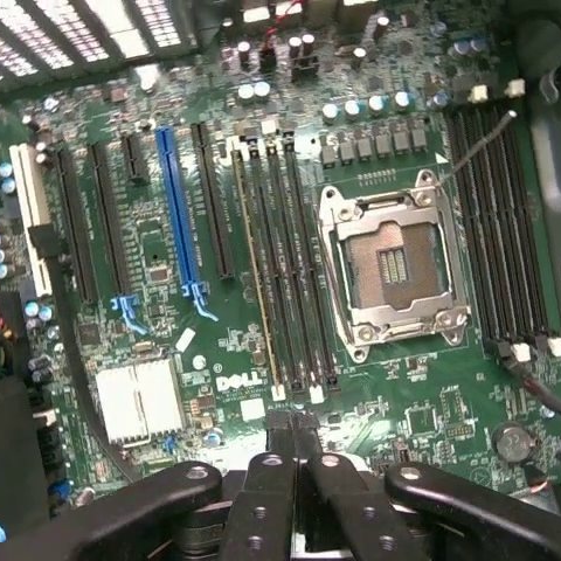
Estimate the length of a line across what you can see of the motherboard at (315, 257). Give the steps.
Actual size ≈ 31.2 cm
Opposite edges: (19, 292), (545, 230)
Size in the image = √((545 − 19)² + (292 − 230)²) = 530 px
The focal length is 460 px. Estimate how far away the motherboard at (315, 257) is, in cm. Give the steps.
Depth = focal length × actual size / size in the image = 460 × 31.2 / 530 = 27.1 cm
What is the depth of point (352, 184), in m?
0.268
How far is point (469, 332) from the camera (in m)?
0.269
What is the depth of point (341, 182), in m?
0.268
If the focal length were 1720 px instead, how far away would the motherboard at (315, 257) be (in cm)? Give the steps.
Depth = focal length × actual size / size in the image = 1720 × 31.2 / 530 = 101.3 cm
